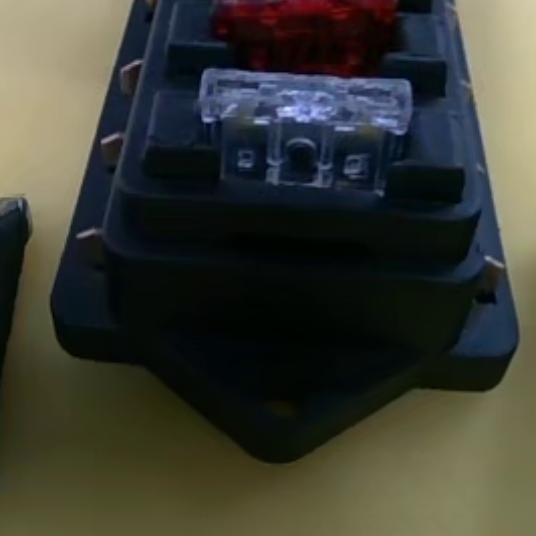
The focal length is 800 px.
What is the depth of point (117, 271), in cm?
7.8
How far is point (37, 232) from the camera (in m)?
0.106
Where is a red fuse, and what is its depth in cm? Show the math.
Pixel: (289, 23)
Endpoints: (212, 22), (393, 22)
Size in the image = 393 - 212 = 181 px
Actual size ~ 2.2 cm
Distance = focal length * actual size / size in the image = 800 * 2.2 / 181 = 9.7 cm
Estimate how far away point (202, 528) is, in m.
0.083
